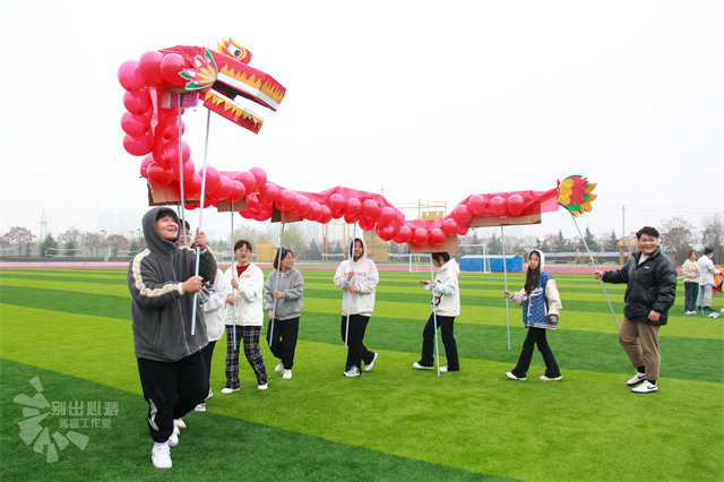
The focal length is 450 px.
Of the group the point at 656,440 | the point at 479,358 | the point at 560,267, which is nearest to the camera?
the point at 656,440

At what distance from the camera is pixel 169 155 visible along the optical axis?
4.34m

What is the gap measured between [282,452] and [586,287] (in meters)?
19.5

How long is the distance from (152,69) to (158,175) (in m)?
1.14

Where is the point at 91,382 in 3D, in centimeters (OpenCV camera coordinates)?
(-330, 173, 547)

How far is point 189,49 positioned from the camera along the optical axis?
3766 millimetres

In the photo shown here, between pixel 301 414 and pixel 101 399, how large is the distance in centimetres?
225

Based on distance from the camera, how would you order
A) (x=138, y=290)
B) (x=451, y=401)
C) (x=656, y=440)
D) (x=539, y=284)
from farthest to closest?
1. (x=539, y=284)
2. (x=451, y=401)
3. (x=656, y=440)
4. (x=138, y=290)

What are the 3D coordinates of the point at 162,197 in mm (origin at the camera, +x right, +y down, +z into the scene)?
(-2098, -458, 4715)

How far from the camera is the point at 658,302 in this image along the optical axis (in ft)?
16.7

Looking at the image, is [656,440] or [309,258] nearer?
[656,440]

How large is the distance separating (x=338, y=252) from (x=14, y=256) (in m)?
42.7

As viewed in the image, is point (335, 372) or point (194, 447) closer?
point (194, 447)

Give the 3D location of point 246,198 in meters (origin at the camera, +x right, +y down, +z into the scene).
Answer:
(-1.46, -0.53, 5.63)

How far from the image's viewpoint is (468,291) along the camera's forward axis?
18.0m

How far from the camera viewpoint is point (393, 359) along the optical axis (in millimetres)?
6969

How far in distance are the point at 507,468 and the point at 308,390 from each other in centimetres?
259

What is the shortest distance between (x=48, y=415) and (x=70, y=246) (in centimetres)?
7862

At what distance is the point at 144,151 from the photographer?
425 cm

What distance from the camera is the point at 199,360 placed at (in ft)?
11.7

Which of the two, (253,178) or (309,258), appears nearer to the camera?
(253,178)

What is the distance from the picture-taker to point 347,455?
355 cm

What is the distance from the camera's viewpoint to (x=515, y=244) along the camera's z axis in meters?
63.6
